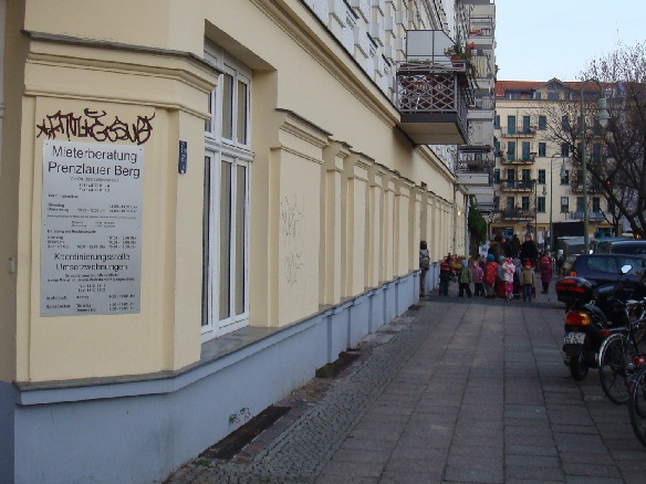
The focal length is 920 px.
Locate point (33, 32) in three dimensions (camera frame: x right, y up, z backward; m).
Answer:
(-1.87, 1.36, -5.97)

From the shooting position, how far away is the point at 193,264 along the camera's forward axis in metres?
7.00

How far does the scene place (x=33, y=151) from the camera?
6.06 m

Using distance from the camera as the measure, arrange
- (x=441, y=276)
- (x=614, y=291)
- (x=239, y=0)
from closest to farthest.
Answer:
(x=239, y=0) → (x=614, y=291) → (x=441, y=276)

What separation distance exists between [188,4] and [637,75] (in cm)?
3564

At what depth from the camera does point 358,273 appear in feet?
50.9

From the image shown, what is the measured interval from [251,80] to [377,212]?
8221mm

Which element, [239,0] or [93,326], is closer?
[93,326]

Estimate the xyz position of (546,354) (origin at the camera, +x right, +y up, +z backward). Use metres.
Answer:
(3.57, -1.79, -14.72)

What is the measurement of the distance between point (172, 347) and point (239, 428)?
186 cm

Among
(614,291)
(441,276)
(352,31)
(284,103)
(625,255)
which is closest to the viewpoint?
(284,103)

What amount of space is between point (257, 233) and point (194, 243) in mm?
2559

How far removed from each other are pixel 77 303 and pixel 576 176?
50.9m

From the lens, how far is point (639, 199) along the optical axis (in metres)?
40.3

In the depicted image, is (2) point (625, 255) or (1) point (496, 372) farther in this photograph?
(2) point (625, 255)

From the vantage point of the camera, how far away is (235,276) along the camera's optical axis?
9.17m

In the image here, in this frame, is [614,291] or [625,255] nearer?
[614,291]

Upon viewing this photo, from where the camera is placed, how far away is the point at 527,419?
919 cm

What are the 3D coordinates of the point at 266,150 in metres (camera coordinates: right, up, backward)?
(-0.59, 0.95, -9.56)

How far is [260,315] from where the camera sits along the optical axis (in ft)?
31.3

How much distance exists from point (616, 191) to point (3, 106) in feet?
177

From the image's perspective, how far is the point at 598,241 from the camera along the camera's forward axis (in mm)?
39764

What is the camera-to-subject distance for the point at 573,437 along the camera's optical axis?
8.39m
